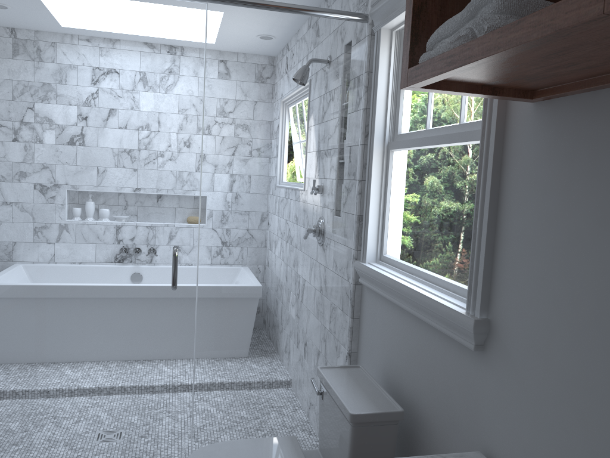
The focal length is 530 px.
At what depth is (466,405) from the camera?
61.7 inches

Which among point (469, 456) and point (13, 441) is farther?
point (13, 441)

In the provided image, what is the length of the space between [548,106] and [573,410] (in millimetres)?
695

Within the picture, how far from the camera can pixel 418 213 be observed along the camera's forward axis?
42.1ft

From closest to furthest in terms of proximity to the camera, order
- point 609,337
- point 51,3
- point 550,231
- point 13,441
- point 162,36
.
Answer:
point 609,337 → point 550,231 → point 13,441 → point 51,3 → point 162,36

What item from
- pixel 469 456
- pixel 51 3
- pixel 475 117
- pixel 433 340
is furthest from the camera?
pixel 475 117

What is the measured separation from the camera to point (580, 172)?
1.15 meters

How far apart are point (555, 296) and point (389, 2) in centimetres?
142

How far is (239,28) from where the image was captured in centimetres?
684

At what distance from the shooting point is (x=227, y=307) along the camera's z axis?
18.1 ft

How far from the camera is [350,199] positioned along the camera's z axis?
541 centimetres

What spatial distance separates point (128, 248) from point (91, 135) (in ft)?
4.89

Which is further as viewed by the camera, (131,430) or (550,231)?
(131,430)

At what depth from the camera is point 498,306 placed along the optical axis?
4.68ft

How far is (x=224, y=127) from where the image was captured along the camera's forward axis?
6.92 meters

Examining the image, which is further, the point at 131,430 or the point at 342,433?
the point at 131,430

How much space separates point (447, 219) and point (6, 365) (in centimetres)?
999

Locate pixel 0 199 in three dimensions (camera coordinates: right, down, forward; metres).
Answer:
(-3.39, -0.33, 5.88)

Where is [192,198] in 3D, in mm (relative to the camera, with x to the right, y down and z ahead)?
(-1395, -379, 6530)

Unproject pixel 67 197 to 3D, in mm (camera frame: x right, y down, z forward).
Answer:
(-2713, -364, 6037)

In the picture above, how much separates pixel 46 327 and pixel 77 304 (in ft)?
1.10

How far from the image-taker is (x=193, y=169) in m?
6.57

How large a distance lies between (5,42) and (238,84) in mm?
2880
